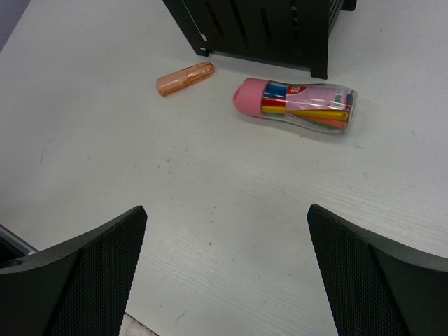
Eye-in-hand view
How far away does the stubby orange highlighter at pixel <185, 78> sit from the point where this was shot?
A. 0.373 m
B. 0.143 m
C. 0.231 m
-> A
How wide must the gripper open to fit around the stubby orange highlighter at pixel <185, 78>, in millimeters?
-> 25 mm
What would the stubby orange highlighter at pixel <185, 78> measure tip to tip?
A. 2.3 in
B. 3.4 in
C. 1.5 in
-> B
